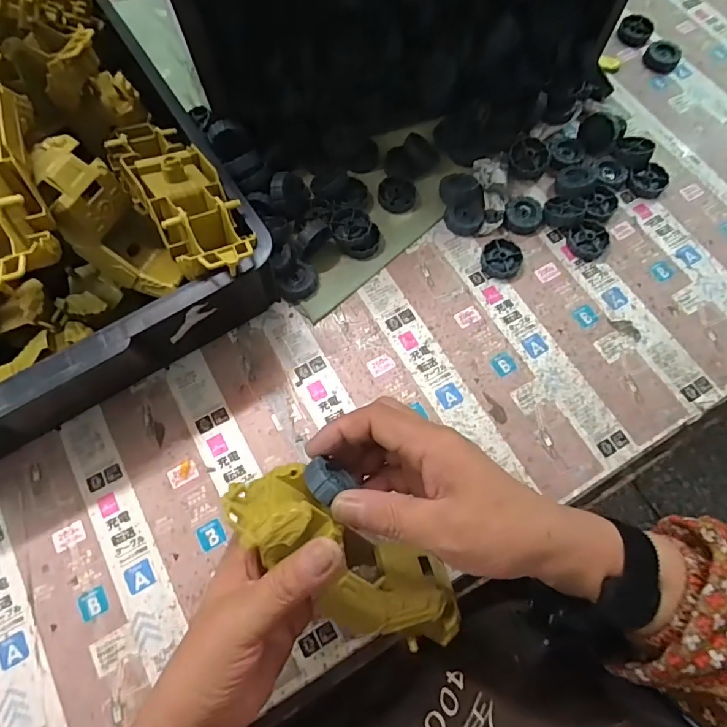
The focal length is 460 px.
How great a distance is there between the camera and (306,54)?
0.422 meters

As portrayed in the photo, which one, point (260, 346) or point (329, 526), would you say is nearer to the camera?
point (329, 526)

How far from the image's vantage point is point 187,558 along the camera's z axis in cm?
35.9

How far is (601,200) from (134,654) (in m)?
0.568

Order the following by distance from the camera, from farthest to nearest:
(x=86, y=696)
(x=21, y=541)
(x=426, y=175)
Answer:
(x=426, y=175) > (x=21, y=541) > (x=86, y=696)

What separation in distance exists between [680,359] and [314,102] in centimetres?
41.6

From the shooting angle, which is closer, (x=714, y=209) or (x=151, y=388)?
(x=151, y=388)

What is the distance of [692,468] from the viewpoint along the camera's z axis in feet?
3.309

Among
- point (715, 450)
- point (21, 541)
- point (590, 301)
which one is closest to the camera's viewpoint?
point (21, 541)

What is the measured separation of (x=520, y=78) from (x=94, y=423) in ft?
1.719

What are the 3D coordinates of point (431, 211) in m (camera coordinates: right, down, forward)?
(0.070, -0.156, 0.471)

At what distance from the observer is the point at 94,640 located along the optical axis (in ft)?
1.112

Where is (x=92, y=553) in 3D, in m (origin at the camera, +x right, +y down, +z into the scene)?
(-0.212, 0.148, 0.361)

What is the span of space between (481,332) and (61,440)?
379 mm

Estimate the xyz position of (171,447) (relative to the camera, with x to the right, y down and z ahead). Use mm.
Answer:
(-162, 71, 389)

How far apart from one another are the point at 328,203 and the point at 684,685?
450mm

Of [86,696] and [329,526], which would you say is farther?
[86,696]

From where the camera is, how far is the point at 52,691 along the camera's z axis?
0.328m

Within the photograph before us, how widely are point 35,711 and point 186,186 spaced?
1.278 feet

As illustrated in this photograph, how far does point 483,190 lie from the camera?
465mm

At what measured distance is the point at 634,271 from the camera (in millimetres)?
448

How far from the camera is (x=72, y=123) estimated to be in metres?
0.370

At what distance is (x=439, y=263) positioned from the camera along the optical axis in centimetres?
45.5
